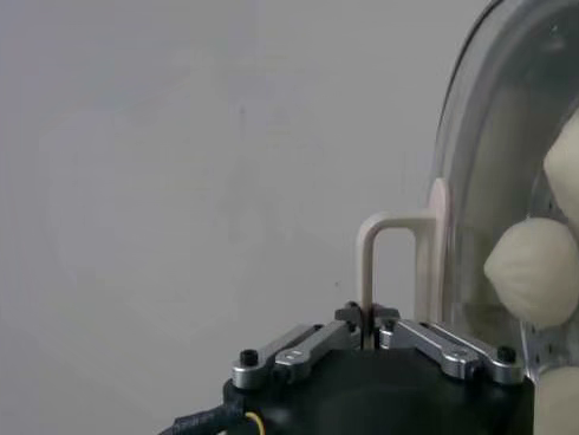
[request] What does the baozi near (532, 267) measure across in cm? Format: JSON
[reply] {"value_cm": 6.4}
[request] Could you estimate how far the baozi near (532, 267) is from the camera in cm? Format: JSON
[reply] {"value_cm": 26.2}
